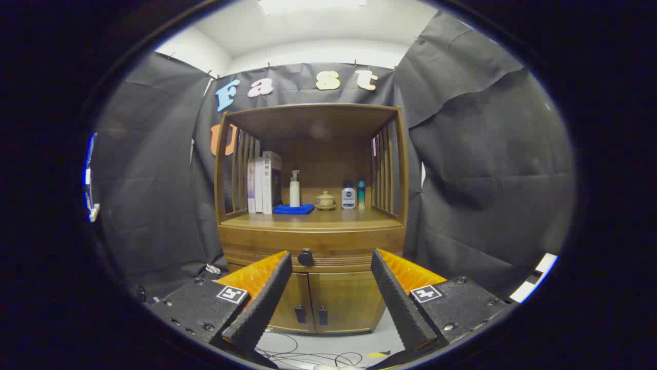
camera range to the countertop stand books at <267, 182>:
0.639 m.
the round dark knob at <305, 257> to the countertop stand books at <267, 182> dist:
0.396 m.
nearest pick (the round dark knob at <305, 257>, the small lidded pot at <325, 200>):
The round dark knob.
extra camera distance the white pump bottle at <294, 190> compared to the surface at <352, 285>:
0.364 m.
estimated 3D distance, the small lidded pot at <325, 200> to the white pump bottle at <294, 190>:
0.157 m.
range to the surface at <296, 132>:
0.676 m.
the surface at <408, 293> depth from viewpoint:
0.070 m.
